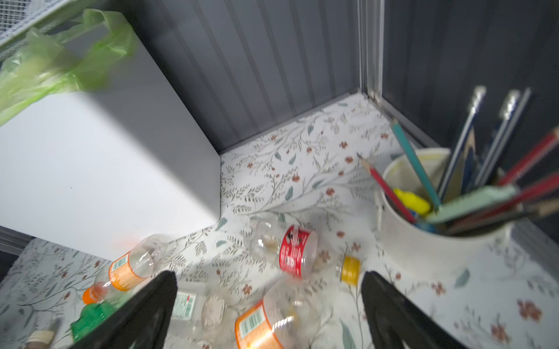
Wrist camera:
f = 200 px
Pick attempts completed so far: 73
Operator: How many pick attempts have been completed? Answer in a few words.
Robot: 73 pick attempts
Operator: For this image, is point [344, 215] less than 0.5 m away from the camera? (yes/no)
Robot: yes
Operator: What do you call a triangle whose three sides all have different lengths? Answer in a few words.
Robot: A scalene triangle
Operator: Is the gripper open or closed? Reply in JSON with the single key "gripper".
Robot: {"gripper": "open"}
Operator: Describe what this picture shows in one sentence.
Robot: Dark gripper fingers reach over a table with a floral covering, where several plastic bottles lie near a white box and a white container of pencils.
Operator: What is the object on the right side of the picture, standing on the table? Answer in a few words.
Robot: A white cup holding pencils
